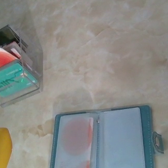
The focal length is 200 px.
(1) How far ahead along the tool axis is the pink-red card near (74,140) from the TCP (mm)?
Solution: 149 millimetres.
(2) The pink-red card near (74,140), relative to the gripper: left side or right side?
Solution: Left.
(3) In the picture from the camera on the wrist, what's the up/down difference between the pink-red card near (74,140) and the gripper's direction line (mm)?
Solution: Down 161 millimetres.
